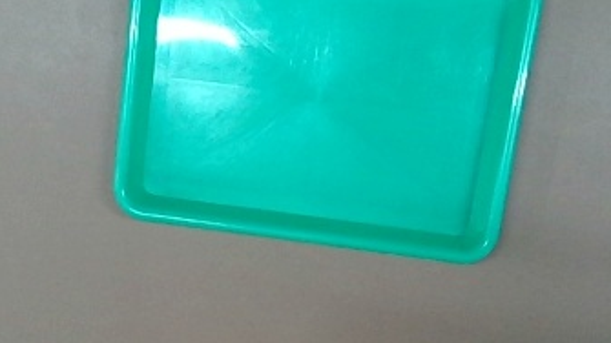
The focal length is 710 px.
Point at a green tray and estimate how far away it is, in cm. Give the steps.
Position in the image: (323, 88)
Edges: (127, 65), (521, 116)
Size in the image = √((521 - 127)² + (116 - 65)²) = 397 px
True size ≈ 33.7 cm
Distance = focal length × true size / size in the image = 710 × 33.7 / 397 = 60.3 cm
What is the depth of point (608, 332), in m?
0.648
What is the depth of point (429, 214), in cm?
63.5
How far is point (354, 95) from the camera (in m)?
0.619
